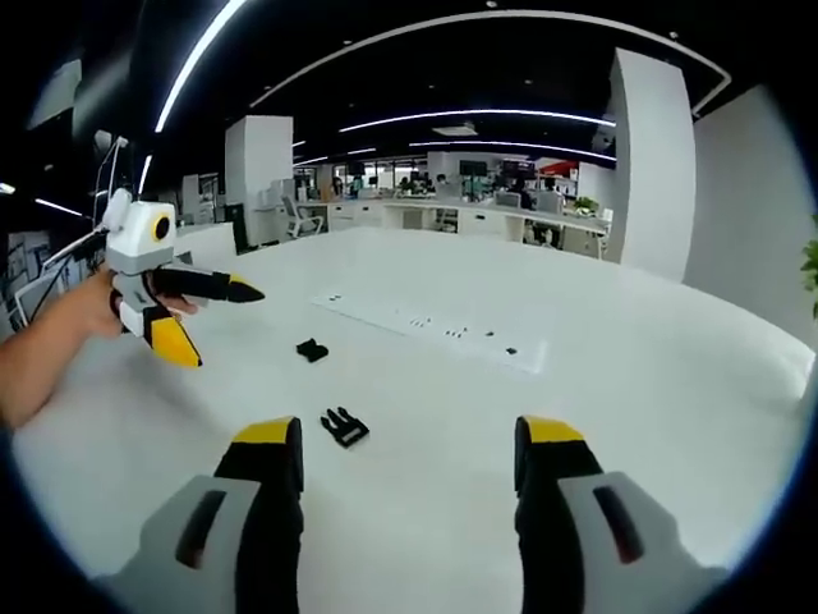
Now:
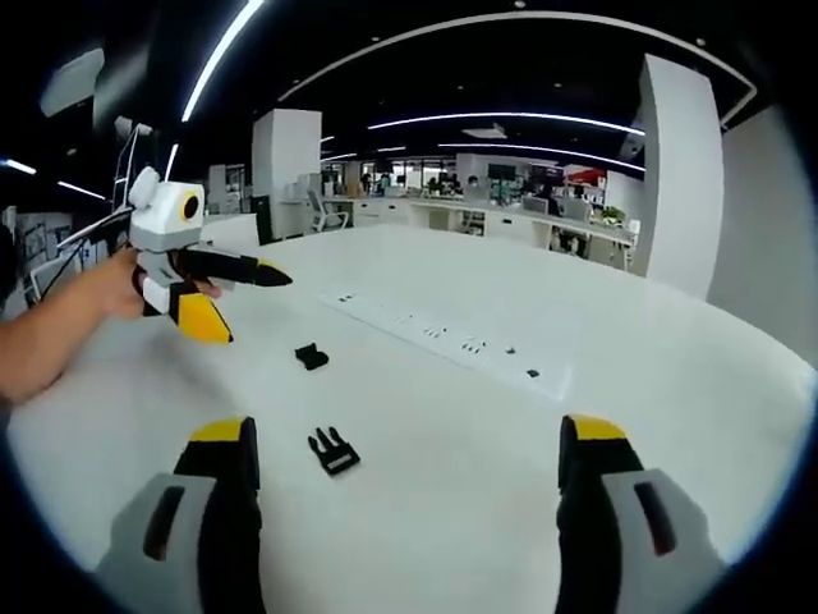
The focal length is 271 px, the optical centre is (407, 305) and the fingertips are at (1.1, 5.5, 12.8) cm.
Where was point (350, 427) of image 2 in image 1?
[357, 406]
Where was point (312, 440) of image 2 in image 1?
[324, 419]
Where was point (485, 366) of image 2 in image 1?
[469, 349]
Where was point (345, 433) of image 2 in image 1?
[352, 411]
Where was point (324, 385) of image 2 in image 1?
[327, 373]
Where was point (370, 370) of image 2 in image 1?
[367, 358]
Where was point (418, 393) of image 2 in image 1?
[412, 374]
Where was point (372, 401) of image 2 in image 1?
[373, 383]
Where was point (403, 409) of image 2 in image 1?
[401, 388]
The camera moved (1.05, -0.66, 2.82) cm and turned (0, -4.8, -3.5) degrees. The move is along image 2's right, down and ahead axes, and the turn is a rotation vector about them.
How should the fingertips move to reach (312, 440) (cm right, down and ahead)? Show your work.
Match in image 1: (324, 419)
Lens distortion: too large to triangulate
Depth: about 13.9 cm
Right of the camera: about -5.7 cm
Down from the camera: about 8.0 cm
From the fingertips = (right, down, depth) - fingertips = (-5.7, 8.0, 13.9) - (1.1, 5.5, 12.8) = (-6.8, 2.5, 1.1) cm
Between the fingers? no
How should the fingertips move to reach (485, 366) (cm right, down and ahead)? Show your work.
Match in image 1: (469, 349)
Lens distortion: too large to triangulate
Depth: about 21.5 cm
Right of the camera: about 6.4 cm
Down from the camera: about 5.1 cm
From the fingertips = (right, down, depth) - fingertips = (6.4, 5.1, 21.5) - (1.1, 5.5, 12.8) = (5.3, -0.4, 8.7) cm
Between the fingers? no
